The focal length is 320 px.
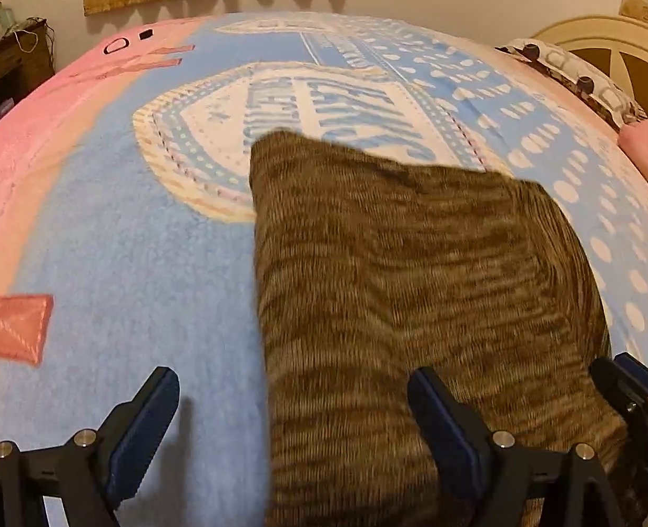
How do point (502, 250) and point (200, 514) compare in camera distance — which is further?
point (502, 250)

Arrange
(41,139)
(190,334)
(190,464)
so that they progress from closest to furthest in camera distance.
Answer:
(190,464) < (190,334) < (41,139)

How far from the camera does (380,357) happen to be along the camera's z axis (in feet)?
0.341

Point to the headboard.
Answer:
[630,51]

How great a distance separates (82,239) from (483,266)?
238mm

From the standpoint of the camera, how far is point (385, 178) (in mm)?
171

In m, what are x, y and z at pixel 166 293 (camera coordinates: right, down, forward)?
(-0.079, 0.015, 0.150)

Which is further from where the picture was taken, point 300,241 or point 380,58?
point 380,58

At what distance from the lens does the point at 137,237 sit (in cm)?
17.1

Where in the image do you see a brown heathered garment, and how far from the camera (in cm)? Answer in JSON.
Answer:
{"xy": [421, 288], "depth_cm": 14.4}

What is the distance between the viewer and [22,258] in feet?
0.488

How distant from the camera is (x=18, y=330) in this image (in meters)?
0.119

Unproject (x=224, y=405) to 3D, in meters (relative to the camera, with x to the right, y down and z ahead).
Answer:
(-0.040, 0.058, 0.120)

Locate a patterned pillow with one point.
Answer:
[573,77]

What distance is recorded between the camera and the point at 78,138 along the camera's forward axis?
238 millimetres

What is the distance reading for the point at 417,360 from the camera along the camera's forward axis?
0.124m

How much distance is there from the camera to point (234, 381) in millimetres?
127

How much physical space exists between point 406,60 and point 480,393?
556 millimetres

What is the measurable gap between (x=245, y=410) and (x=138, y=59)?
62.2 centimetres

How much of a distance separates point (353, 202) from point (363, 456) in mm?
108
